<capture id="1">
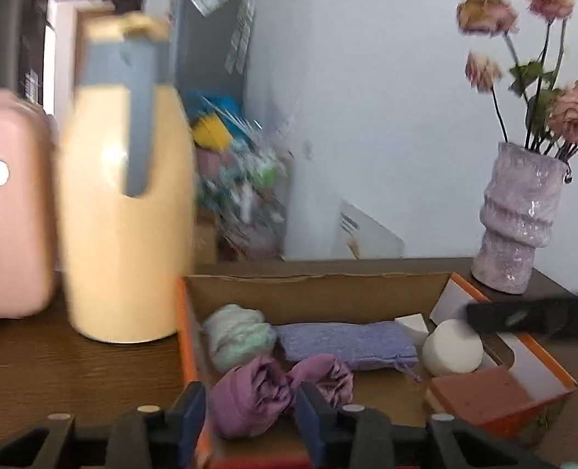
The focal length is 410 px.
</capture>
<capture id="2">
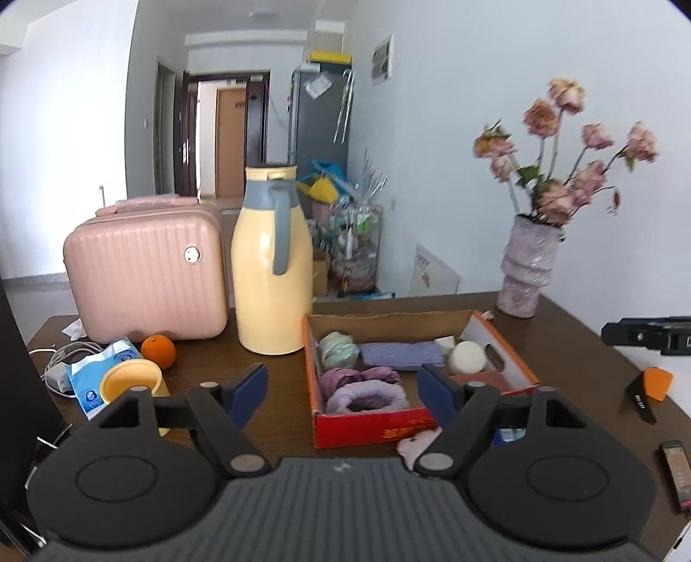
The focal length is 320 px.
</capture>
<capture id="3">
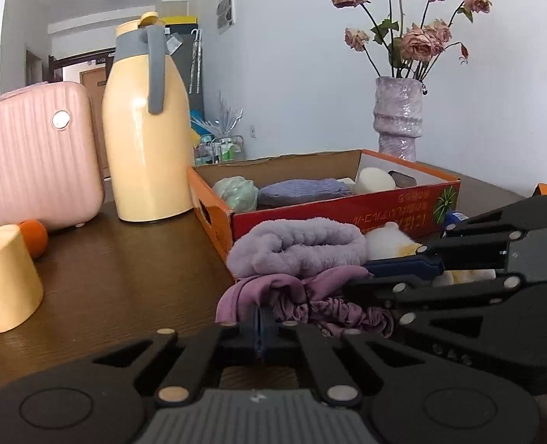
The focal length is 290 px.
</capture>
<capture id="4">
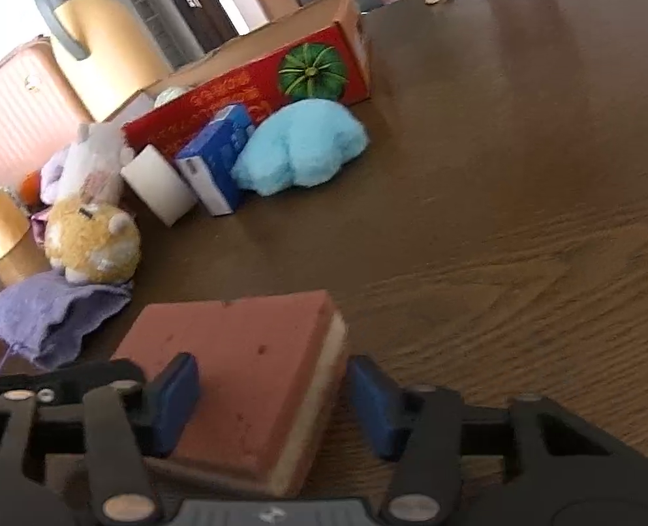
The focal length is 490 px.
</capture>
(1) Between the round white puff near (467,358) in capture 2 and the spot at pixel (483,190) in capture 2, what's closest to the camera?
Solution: The round white puff near (467,358) in capture 2
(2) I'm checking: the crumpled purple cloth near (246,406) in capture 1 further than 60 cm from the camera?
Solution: No
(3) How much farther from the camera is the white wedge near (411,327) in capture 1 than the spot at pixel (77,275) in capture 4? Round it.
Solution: 15 cm
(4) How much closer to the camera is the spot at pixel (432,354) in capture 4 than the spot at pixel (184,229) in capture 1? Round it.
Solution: 22 cm
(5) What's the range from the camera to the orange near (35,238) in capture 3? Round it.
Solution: 29 cm
